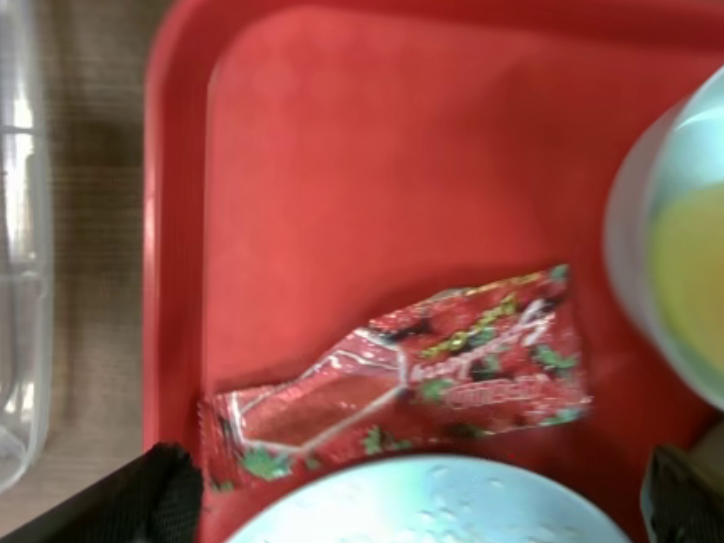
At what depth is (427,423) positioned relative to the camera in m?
0.202

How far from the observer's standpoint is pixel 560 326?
19.9 centimetres

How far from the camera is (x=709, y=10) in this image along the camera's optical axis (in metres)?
0.177

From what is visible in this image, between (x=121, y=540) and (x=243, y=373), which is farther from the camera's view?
(x=243, y=373)

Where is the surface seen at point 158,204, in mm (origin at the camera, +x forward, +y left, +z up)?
(175, 62, 21)

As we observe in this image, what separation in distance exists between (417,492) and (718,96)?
0.180m

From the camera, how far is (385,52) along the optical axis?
0.611 feet

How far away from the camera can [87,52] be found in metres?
0.185

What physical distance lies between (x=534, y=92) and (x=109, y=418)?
0.622ft

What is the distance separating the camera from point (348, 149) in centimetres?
19.0

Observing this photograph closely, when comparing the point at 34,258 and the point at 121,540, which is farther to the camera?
the point at 34,258

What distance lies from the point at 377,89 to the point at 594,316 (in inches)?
4.58

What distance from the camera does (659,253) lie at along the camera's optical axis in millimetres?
159

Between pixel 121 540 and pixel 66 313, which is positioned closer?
pixel 121 540

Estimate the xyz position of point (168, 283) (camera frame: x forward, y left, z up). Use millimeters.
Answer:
(181, 61, -4)

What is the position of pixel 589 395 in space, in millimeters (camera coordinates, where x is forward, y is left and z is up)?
(203, -89, -49)

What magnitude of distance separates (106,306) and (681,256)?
0.186 metres

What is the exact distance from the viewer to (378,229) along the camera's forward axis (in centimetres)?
19.4

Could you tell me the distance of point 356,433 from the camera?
202 mm

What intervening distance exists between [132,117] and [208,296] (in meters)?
0.064

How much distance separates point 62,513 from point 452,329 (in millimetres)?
146
